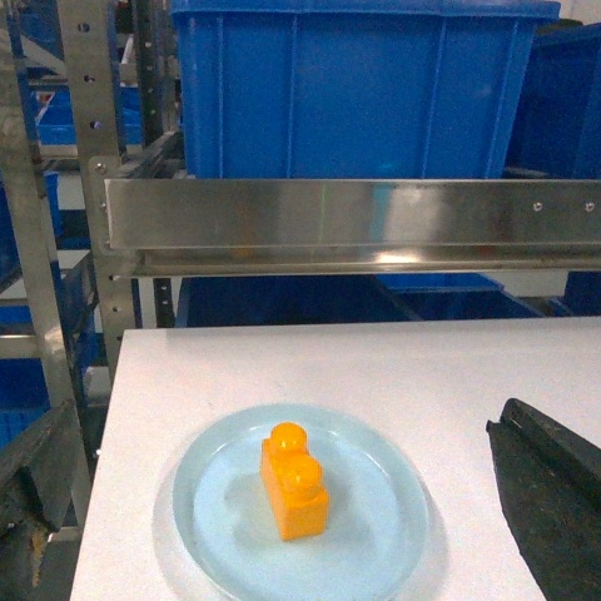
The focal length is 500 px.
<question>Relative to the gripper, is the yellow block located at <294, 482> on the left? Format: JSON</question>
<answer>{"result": false}</answer>
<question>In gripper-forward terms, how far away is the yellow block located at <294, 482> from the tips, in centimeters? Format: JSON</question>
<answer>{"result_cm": 15.0}</answer>
